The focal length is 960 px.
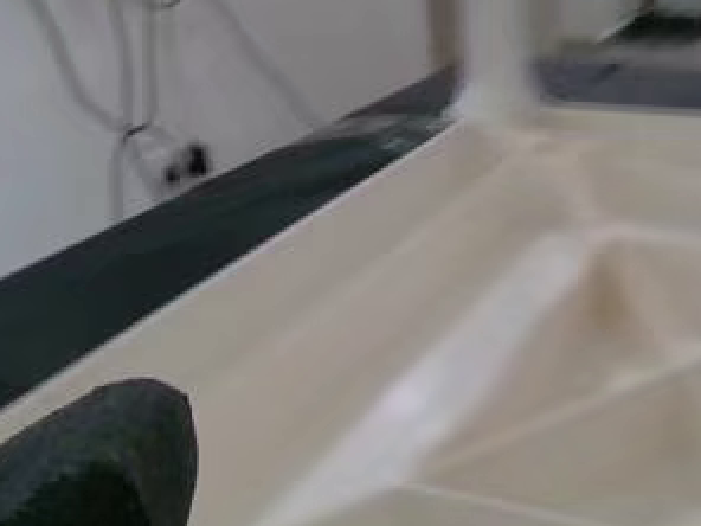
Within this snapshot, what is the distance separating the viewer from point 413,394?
12.08 inches

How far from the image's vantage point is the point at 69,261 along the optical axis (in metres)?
0.47

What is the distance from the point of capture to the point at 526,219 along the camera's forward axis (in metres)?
0.42

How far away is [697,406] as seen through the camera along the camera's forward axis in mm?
258

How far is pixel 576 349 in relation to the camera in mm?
309

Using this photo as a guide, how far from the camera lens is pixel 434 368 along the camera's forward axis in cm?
32.2

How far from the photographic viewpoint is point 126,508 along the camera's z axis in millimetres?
84

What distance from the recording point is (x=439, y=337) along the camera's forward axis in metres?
0.34

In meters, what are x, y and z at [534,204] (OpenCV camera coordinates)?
(0.083, -0.026, 0.425)

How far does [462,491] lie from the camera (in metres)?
0.24
